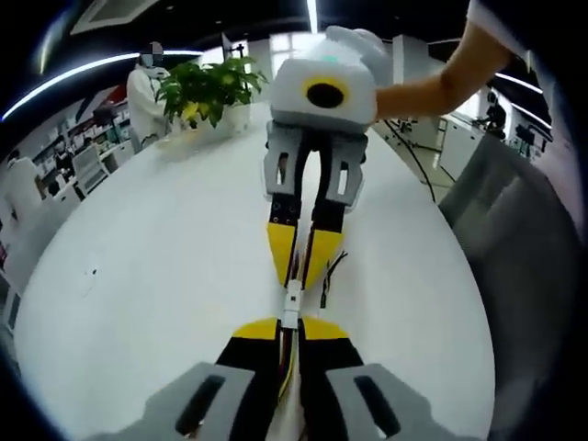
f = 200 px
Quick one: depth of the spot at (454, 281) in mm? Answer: about 170 mm
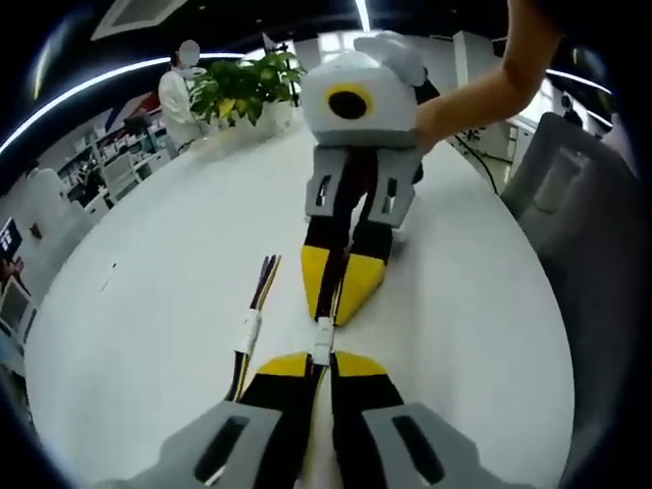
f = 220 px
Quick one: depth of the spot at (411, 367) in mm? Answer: about 114 mm
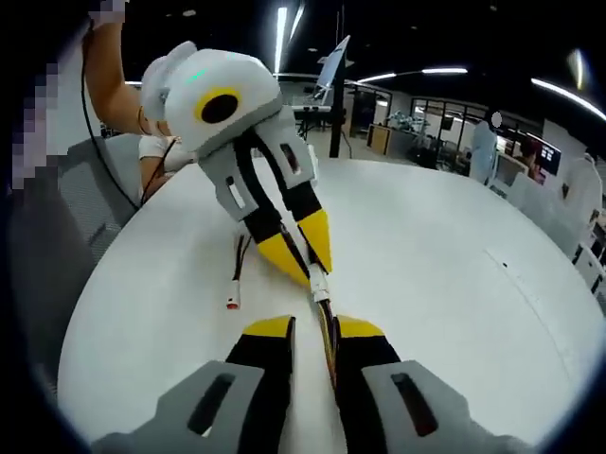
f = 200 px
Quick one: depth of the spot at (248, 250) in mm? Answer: about 212 mm
